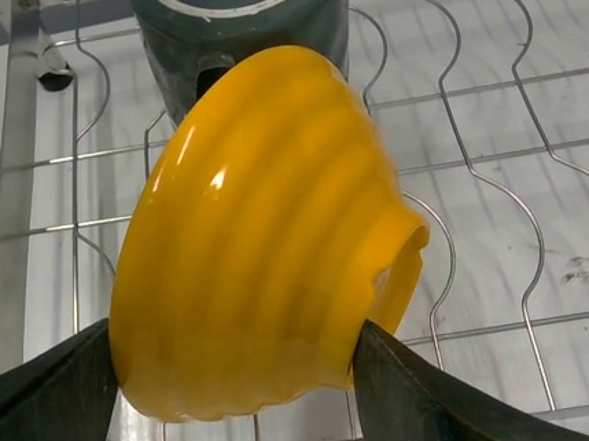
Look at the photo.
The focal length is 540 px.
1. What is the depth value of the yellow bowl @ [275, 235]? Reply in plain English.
The distance between the lens and the yellow bowl @ [275, 235] is 4.8 inches.
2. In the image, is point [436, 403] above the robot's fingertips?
No.
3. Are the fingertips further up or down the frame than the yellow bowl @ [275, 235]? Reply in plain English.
The fingertips are further down in the frame.
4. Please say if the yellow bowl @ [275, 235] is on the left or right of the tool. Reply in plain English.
To bring the tool in line with the yellow bowl @ [275, 235], nudge it right.
